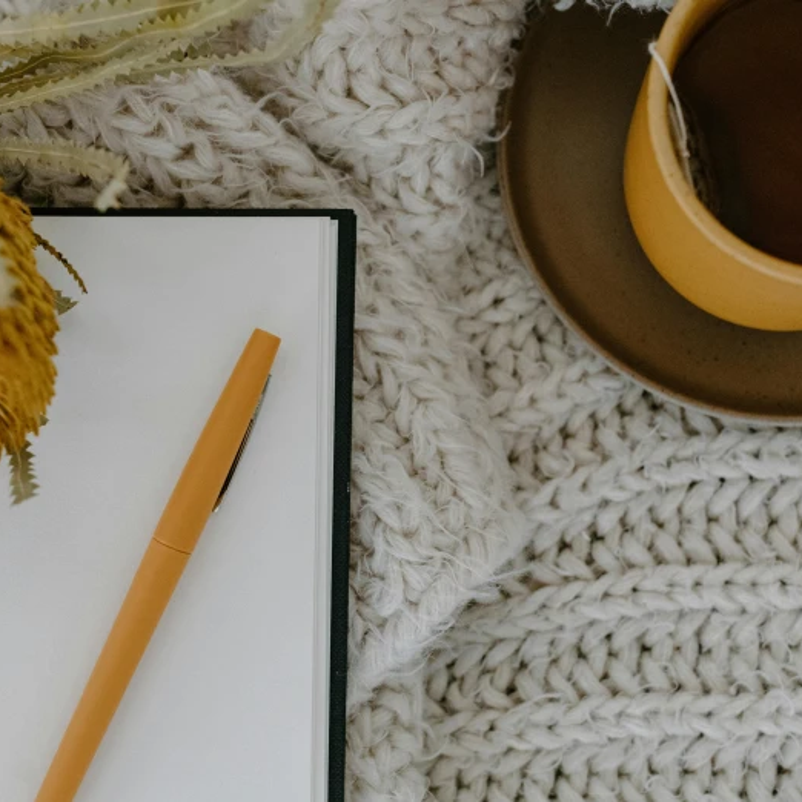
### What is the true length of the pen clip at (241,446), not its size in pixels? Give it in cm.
3.8 centimeters

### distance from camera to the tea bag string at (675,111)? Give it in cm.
37.2 centimeters

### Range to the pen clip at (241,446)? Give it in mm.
376 millimeters

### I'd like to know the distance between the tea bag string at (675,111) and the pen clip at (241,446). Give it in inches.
5.4 inches

